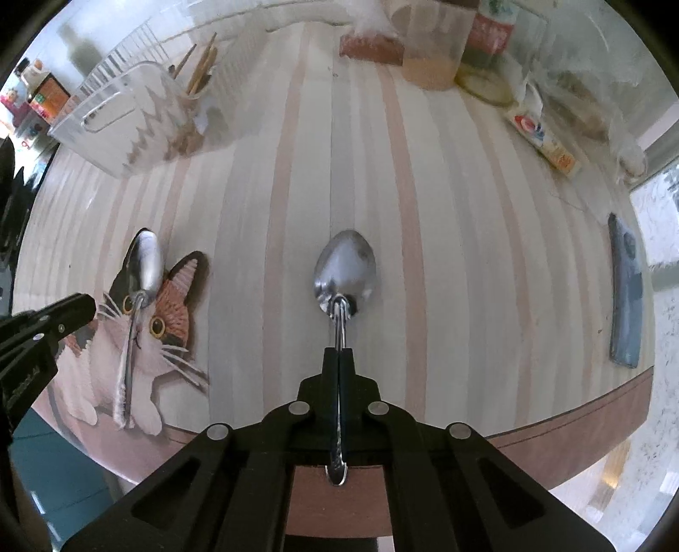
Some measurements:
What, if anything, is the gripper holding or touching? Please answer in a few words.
A metal spoon's handle
How far is the bare striped table at (467, 263) from me, looking through this camera in inches?
It's about 5.8 inches away.
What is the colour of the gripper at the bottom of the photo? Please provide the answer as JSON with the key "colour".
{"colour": "black"}
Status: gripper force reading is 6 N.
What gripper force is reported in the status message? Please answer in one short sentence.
The reported gripper force is 6 N.
distance from the spot at (469, 308) to the bare striped table at (467, 263) in inches?
I'd say 1.1 inches.
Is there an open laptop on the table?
No, there is no open laptop on the table.
